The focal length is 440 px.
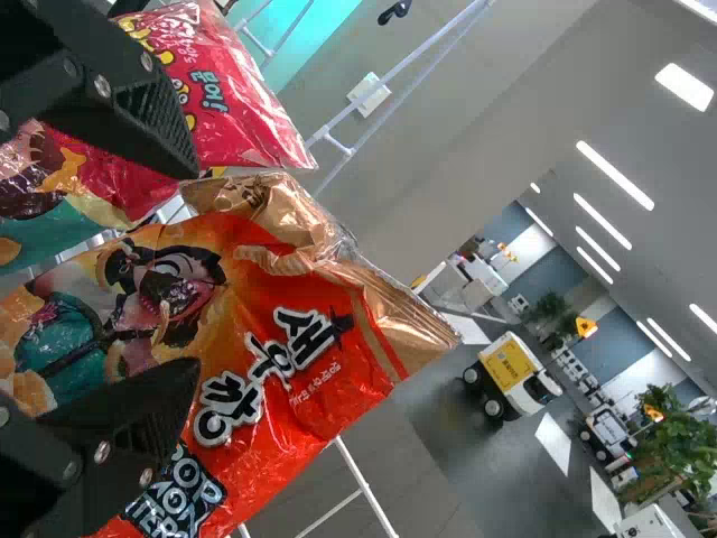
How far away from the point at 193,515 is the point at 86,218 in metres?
0.164

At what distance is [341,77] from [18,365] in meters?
1.528

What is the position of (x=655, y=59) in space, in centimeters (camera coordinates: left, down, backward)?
(-107.5, -76.2, -160.8)

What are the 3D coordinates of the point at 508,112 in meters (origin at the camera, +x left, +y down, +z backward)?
(-0.438, -0.468, -1.334)

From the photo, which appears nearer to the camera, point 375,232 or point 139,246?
point 139,246

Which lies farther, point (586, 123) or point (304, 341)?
point (586, 123)

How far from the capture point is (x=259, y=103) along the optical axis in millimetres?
268

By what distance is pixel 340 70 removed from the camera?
153.5 cm

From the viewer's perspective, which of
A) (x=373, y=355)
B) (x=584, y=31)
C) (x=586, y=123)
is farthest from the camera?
(x=586, y=123)

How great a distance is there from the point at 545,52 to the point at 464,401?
3510mm

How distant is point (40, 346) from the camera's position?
6.62 inches

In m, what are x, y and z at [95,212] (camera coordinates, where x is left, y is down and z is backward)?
(0.147, -0.030, -0.240)

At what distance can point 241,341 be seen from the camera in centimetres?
18.0

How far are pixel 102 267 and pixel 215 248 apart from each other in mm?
44

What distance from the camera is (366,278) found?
180 mm

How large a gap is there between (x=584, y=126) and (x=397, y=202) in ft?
2.955

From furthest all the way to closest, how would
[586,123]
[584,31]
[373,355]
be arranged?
[586,123]
[584,31]
[373,355]

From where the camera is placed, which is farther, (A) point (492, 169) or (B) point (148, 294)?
(A) point (492, 169)

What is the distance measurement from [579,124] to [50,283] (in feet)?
6.111

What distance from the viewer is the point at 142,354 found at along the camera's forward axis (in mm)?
174

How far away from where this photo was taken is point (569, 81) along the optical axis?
4.563 ft

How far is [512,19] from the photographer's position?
1.263 m

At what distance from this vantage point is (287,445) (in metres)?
0.182
